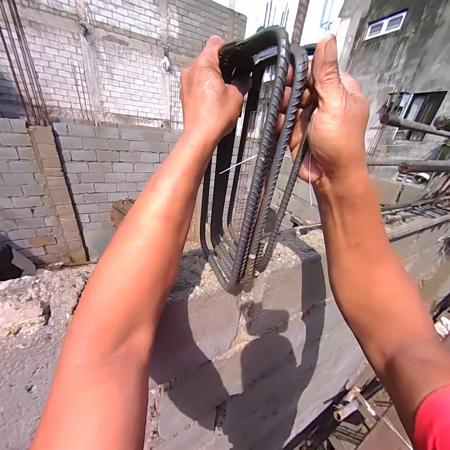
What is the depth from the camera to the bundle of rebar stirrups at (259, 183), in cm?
28.7
